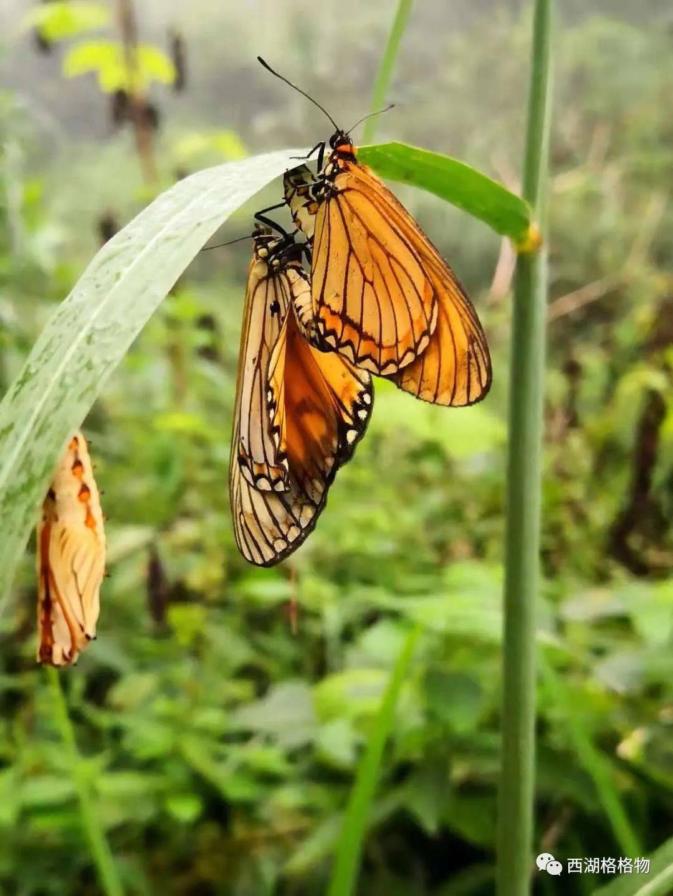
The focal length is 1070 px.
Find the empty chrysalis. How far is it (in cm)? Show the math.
Location: (69, 559)
Endpoints: (62, 665), (78, 432)
Span in pixels = √((78 - 62)² + (665 - 432)²) = 234 px
Physical span ≈ 2.4 cm
Depth = focal length · physical span / span in pixels = 1070 · 2.4 / 234 = 11.0 cm
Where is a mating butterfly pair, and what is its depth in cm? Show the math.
Location: (337, 345)
Endpoints: (262, 563), (387, 191)
Span in pixels = √((387 - 262)² + (563 - 191)²) = 392 px
Physical span ≈ 4.4 cm
Depth = focal length · physical span / span in pixels = 1070 · 4.4 / 392 = 12.0 cm
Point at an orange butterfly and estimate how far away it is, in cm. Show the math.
Location: (384, 283)
Endpoints: (260, 60), (462, 404)
Span in pixels = √((462 - 260)² + (404 - 60)²) = 399 px
Physical span ≈ 4.3 cm
Depth = focal length · physical span / span in pixels = 1070 · 4.3 / 399 = 11.5 cm
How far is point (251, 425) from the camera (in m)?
0.128
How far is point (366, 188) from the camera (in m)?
0.114
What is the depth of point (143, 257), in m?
0.092
